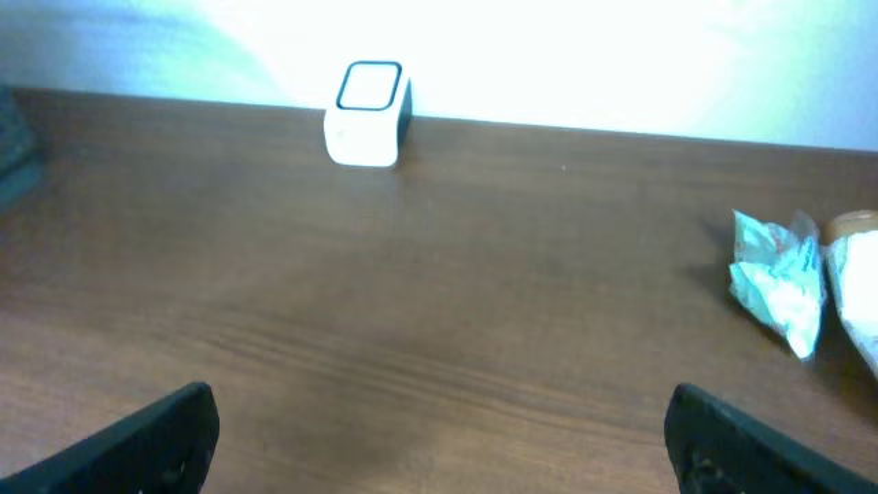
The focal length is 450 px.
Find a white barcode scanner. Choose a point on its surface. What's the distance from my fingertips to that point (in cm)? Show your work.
Where the fingertips would meet: pixel (434, 409), depth ≈ 9.5 cm
White barcode scanner: pixel (366, 118), depth ≈ 52.3 cm
Ahead = object depth - fingertip depth = 52.3 - 9.5 = 42.8 cm
Right of the fingertips ≈ -8.0 cm
Down from the fingertips ≈ -18.4 cm
Distance = √(ahead² + right² + down²) = √(42.8² + (-8.0)² + (-18.4)²) = 47.3 cm
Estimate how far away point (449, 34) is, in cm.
56.3
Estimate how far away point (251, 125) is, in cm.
65.8
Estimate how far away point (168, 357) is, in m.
0.368
